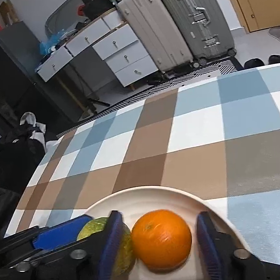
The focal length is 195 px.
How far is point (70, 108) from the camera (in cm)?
208.9
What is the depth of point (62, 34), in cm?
162.3
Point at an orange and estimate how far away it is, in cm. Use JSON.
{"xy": [161, 244], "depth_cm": 11.3}
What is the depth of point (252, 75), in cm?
25.3
